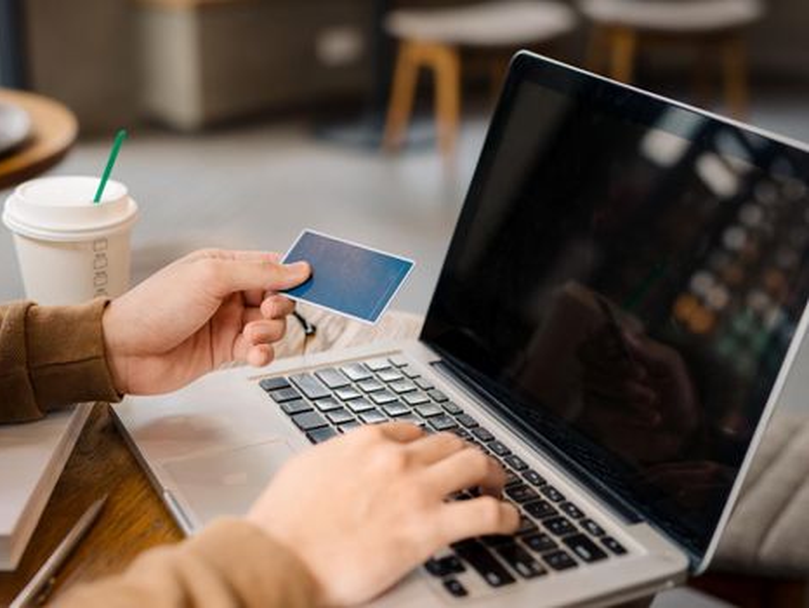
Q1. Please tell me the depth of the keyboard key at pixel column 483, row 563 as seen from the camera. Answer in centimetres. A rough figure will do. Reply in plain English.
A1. Close to 96 cm.

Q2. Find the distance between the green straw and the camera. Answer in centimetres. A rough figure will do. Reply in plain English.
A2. Roughly 123 cm.

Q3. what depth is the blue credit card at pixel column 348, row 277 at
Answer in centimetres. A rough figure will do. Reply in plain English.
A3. Close to 111 cm.

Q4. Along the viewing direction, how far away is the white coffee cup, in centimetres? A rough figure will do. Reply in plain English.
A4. The camera is 122 cm from the white coffee cup.

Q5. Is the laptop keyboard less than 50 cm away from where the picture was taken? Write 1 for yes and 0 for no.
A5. 0

